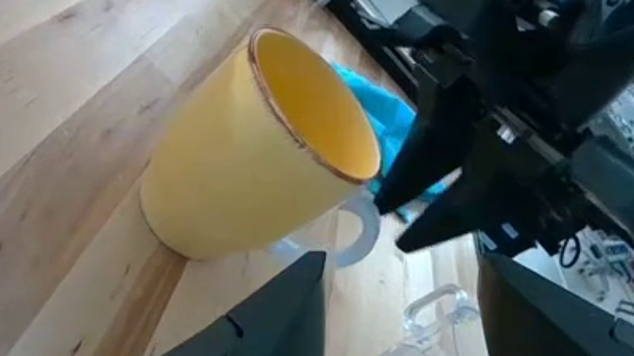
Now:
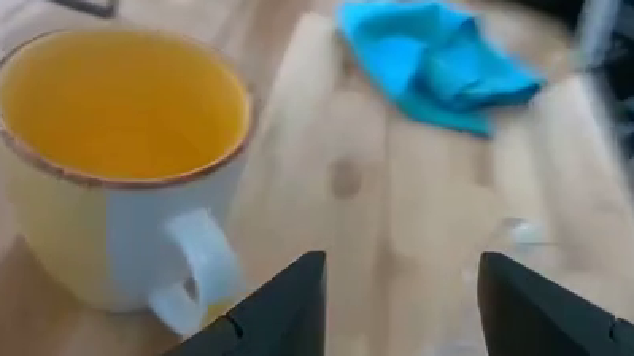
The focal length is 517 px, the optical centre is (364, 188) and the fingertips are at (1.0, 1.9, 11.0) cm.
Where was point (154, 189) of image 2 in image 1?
[311, 157]
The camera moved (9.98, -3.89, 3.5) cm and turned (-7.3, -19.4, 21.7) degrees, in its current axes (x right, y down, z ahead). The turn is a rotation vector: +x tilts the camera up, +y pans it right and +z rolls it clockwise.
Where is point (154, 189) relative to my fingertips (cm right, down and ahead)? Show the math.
Same point in image 1: (311, 157)
Lens distortion: small
Without the rotation = (311, 157) rotated by (7.3, 19.4, -21.7) degrees = (464, 79)
Disparity in x = 464 - 154 = 310 px
Pixels from centre = 464 - 364 = 100 px
Depth = (focal length * move right - pixels from centre * move ahead) / disparity = (517 * 9.98 - 100 * 3.5) / 310 = (5159.66 - 350) / 310 = 4809.66 / 310 = 15.5 cm
Right of the camera = (x - centre x) * depth / focal length = (154 - 364) * 15.5 / 517 = -6.3 cm
Down from the camera = (y - centre y) * depth / focal length = (189 - 188) * 15.5 / 517 = 0.0 cm
Offset = (right, down, depth) - fingertips = (-6.3, 0.0, 15.5) - (1.0, 1.9, 11.0) = (-7.3, -1.9, 4.5) cm
If I closed now, would that point be between the fingertips? no
